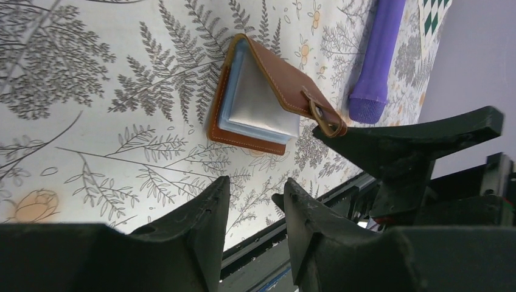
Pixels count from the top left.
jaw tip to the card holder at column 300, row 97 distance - 0.077 meters
